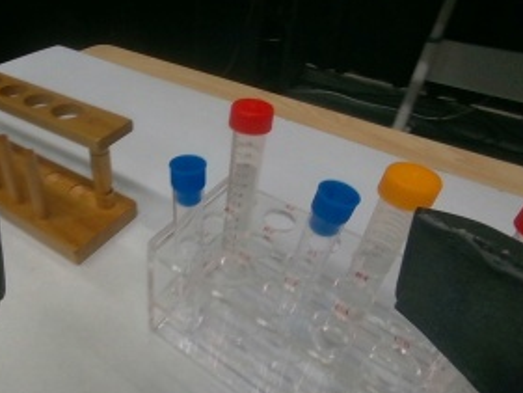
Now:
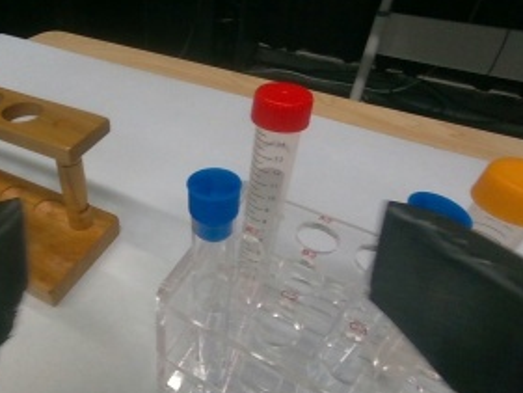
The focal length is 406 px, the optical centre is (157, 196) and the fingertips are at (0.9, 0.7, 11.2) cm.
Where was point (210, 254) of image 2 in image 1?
[189, 219]
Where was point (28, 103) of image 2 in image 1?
[72, 104]
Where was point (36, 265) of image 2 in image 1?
[67, 232]
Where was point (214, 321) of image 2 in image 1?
[189, 268]
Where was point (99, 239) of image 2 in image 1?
[119, 217]
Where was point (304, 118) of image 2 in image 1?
[266, 124]
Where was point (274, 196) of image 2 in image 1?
[246, 184]
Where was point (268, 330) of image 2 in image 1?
[226, 277]
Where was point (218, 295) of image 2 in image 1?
[194, 251]
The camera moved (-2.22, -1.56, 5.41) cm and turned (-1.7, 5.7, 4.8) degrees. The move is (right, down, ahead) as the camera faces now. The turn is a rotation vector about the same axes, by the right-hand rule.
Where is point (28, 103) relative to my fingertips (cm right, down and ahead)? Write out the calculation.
In image 1: (72, 104)
Lens distortion: small
Without the rotation = (72, 104) rotated by (1.7, -5.7, -4.8) degrees = (20, 98)
Disparity in x = 20 - 28 = -8 px, too small to triangulate
Depth: about 22.7 cm
Right of the camera = (x - centre x) * depth / focal length = (28 - 157) * 22.7 / 406 = -7.2 cm
Down from the camera = (y - centre y) * depth / focal length = (103 - 196) * 22.7 / 406 = -5.2 cm
Offset = (right, down, depth) - fingertips = (-7.2, -5.2, 22.7) - (0.9, 0.7, 11.2) = (-8.1, -5.9, 11.5) cm
Is that point where the fingertips would close? no
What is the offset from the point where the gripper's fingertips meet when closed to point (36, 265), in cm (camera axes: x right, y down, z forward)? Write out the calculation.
In image 1: (67, 232)
Lens distortion: small
Without the rotation = (67, 232) rotated by (1.7, -5.7, -4.8) degrees = (27, 230)
Disparity in y = 230 - 265 = -35 px
Pixels from centre = 230 - 196 = 34 px
Depth = (focal length * move down - pixels from centre * move ahead) / disparity = (406 * (-1.56) - 34 * 5.41) / (-35) = (-633.36 - 183.94) / (-35) = -817.3 / (-35) = 23.4 cm
Right of the camera = (x - centre x) * depth / focal length = (36 - 157) * 23.4 / 406 = -7.0 cm
Down from the camera = (y - centre y) * depth / focal length = (265 - 196) * 23.4 / 406 = 4.0 cm
Offset = (right, down, depth) - fingertips = (-7.0, 4.0, 23.4) - (0.9, 0.7, 11.2) = (-7.9, 3.3, 12.2) cm
Is that point where the fingertips would close? no
